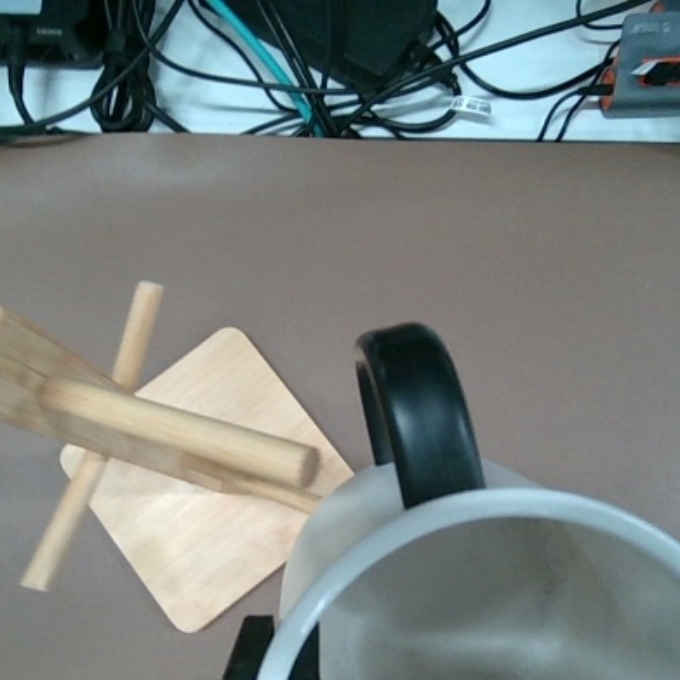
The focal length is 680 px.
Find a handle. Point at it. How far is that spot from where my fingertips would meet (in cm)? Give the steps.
Where the fingertips would meet: pixel (278, 679), depth ~ 16.4 cm
Handle: pixel (413, 400), depth ~ 12.8 cm
Ahead = object depth - fingertip depth = 12.8 - 16.4 = -3.6 cm
Right of the fingertips ~ 2.8 cm
Down from the fingertips ~ -6.7 cm
Total distance = sqrt(ahead**2 + right**2 + down**2) = sqrt((-3.6)**2 + 2.8**2 + (-6.7)**2) = 8.1 cm
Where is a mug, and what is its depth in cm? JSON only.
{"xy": [482, 592], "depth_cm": 19.2}
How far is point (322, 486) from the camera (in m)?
0.472
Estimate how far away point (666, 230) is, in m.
0.506
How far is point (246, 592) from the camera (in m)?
0.463
